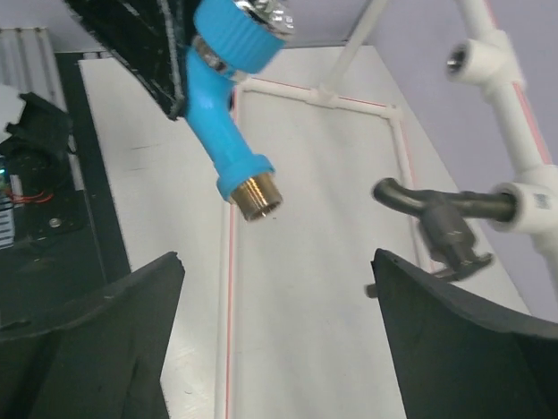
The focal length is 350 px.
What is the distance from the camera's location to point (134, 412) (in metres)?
0.101

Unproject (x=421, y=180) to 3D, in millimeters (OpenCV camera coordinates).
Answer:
(316, -64, 771)

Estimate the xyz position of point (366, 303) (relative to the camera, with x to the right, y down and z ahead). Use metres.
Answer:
(0.152, 0.165, 0.605)

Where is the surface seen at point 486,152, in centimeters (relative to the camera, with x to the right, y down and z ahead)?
(43.3, -11.9, 72.4)

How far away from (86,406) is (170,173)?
1.815 ft

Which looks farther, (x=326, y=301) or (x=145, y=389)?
(x=326, y=301)

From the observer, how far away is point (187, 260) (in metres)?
0.544

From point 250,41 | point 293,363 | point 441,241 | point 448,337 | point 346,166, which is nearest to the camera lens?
point 448,337

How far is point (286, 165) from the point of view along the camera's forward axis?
68.1 centimetres

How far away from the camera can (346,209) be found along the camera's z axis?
26.74 inches

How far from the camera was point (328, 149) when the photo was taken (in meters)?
0.730

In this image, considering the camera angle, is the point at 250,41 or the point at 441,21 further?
the point at 441,21

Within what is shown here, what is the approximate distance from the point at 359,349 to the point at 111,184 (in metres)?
0.483

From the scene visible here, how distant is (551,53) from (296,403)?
2.316 ft

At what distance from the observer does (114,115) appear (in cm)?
61.8

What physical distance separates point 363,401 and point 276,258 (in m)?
0.261

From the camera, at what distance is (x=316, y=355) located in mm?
541

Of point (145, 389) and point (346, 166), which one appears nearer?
point (145, 389)

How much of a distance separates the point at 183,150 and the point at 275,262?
258mm

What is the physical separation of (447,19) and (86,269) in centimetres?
83.2

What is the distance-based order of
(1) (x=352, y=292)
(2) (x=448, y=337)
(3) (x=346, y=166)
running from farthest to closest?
(3) (x=346, y=166) > (1) (x=352, y=292) > (2) (x=448, y=337)

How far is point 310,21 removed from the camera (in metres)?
0.873

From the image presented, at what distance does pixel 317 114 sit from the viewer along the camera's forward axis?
0.765 meters
